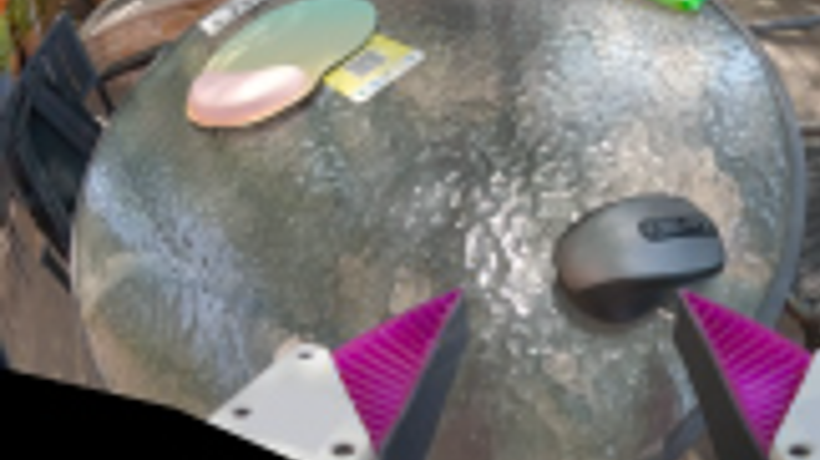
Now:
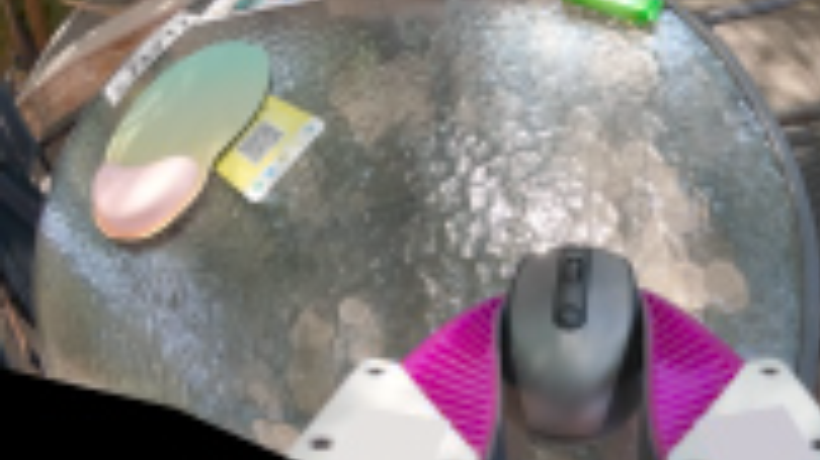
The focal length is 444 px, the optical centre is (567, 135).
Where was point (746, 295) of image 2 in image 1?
[741, 200]
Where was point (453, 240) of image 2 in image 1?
[520, 135]
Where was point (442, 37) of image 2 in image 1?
[523, 11]
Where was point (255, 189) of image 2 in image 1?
[359, 94]
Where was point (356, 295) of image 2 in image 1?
[439, 166]
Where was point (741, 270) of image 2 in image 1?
[739, 183]
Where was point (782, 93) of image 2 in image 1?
out of view
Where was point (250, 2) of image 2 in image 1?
out of view
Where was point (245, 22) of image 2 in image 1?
out of view
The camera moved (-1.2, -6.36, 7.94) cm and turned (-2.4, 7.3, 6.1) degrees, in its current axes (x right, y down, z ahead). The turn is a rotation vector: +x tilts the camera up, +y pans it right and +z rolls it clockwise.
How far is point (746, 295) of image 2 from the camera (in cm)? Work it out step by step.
Same point in image 1: (741, 200)
Lens distortion: too large to triangulate
Estimated depth ~ 20.9 cm
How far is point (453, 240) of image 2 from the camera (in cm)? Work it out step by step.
Same point in image 1: (520, 135)
Lens distortion: small
Without the rotation = (520, 135) rotated by (2.4, -7.3, -6.1) degrees = (461, 124)
Parallax in y = 124 - 240 = -116 px
Pixels from centre = 124 - 135 = -11 px
Depth = (focal length * move down - pixels from centre * move ahead) / parallax = (444 * (-6.36) - (-11) * 7.94) / (-116) = (-2823.84 - (-87.34)) / (-116) = -2736.5 / (-116) = 23.6 cm
